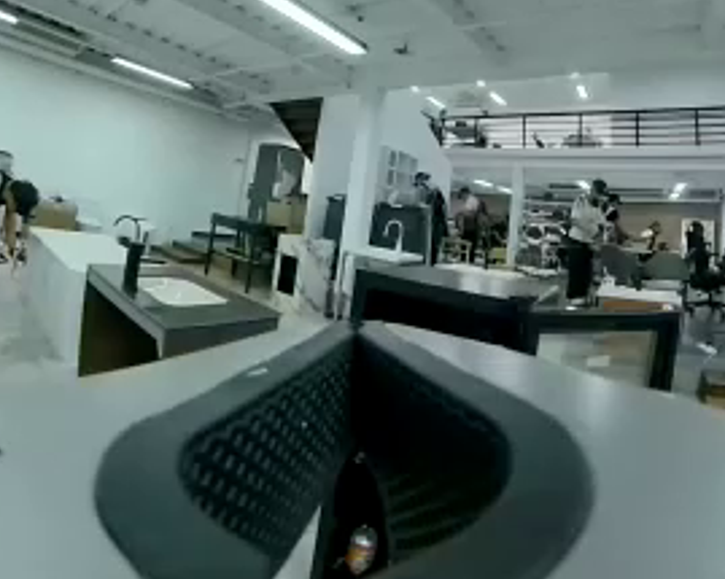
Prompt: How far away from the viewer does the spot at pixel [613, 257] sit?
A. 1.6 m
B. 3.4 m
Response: B.

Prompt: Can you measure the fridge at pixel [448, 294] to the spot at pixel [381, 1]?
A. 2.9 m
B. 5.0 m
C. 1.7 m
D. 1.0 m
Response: A.

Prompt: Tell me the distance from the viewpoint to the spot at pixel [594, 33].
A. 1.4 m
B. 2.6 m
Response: B.

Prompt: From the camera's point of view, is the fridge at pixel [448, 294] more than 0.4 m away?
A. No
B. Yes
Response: B.

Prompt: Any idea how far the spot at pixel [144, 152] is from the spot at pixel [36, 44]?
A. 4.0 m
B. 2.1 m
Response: B.

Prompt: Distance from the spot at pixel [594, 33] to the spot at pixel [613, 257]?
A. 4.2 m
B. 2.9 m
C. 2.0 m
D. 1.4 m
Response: C.

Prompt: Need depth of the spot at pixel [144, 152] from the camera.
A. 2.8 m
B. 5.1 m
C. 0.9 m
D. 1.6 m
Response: B.

